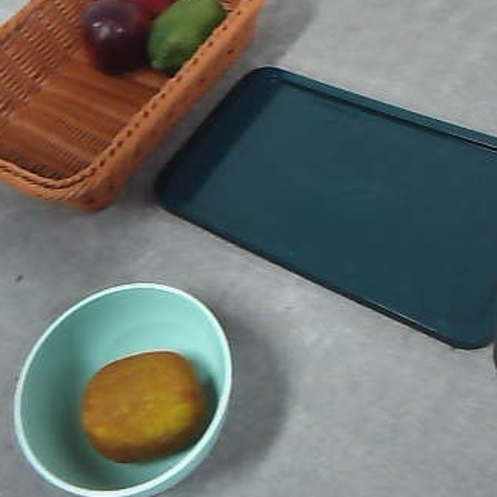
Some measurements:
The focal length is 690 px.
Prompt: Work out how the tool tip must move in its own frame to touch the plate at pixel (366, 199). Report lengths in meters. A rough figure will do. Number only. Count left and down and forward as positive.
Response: -0.09, 0.12, 0.35

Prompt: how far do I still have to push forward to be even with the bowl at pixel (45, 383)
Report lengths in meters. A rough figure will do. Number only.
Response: 0.23

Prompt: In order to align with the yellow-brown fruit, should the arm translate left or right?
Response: left

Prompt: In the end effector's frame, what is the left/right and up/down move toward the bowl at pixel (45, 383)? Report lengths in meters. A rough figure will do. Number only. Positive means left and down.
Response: 0.11, 0.19

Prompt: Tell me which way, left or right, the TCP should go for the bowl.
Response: left

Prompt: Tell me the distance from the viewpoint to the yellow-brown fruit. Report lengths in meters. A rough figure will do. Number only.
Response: 0.38

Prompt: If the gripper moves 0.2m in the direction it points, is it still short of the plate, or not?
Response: Yes.

